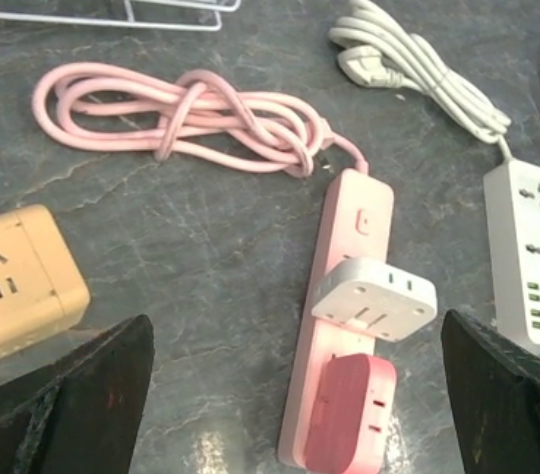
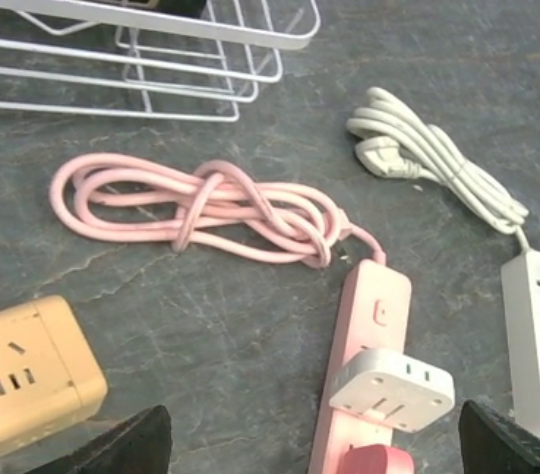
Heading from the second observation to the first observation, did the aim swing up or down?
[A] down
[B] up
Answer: [A] down
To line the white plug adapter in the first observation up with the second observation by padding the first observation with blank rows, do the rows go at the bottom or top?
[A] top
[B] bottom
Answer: [A] top
